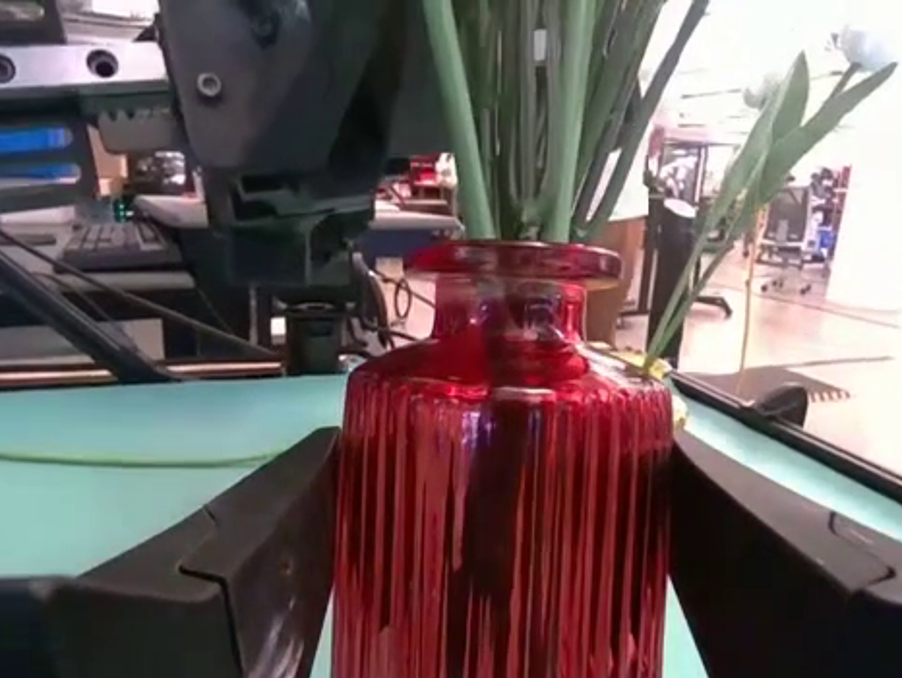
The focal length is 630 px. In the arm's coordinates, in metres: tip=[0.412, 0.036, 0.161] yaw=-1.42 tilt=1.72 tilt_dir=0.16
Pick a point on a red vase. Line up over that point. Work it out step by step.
Red vase: at (504, 504)
Where the gripper would land: (500, 458)
Gap right in the picture ≈ -0.002 m
Gap up in the picture ≈ -0.027 m
Picture right, in the arm's axes = (cos(yaw), sin(yaw)) = (cos(-1.42), sin(-1.42)) = (0.150, -0.989)
Picture up, in the arm's axes = (-sin(yaw), cos(yaw)) = (0.989, 0.150)
Move = gap right · picture right + gap up · picture up = -0.002 · (0.150, -0.989) + (-0.027) · (0.989, 0.150) = (-0.027, -0.002) m
Target = tip + move = (0.412, 0.036) + (-0.027, -0.002) = (0.385, 0.034) m
Distance to move = √((-0.027)² + (-0.002)²) = 0.027 m
Already lined up (within 0.02 m)? 0.027 ≥ 0.02, so no
